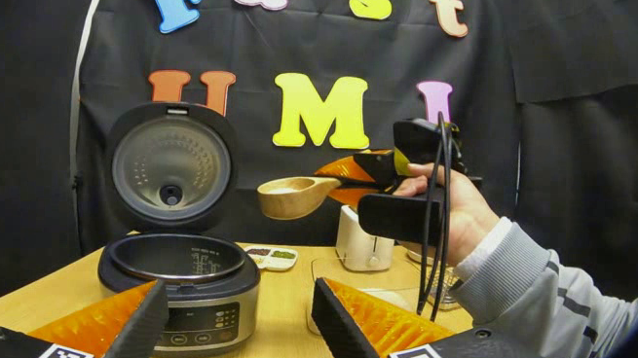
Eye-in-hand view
Tell me which of the surface at column 19, row 248 and the rice cooker at column 181, row 289 is more distant from the lens.
A: the surface at column 19, row 248
B: the rice cooker at column 181, row 289
A: the surface at column 19, row 248

Tell me which of the surface at column 200, row 8 and the surface at column 467, row 98 is more distant from the lens.
A: the surface at column 200, row 8
B: the surface at column 467, row 98
B: the surface at column 467, row 98

please estimate depth for the surface at column 310, row 116
A: 63 centimetres
B: 106 centimetres
B: 106 centimetres

Work out how far the rice cooker at column 181, row 289 is from the surface at column 19, row 248.
A: 346 centimetres
B: 220 centimetres
C: 140 centimetres
D: 89 centimetres
D: 89 centimetres

What's the distance from my viewpoint to the surface at column 337, row 125?
A: 107 centimetres
B: 200 centimetres
A: 107 centimetres

From where this photo was taken, how far away is the surface at column 241, row 113?
A: 197 centimetres
B: 101 centimetres
B: 101 centimetres

From where this photo was taken, how far away is the surface at column 159, row 71?
A: 43 centimetres
B: 137 centimetres
C: 93 centimetres
D: 63 centimetres
C: 93 centimetres

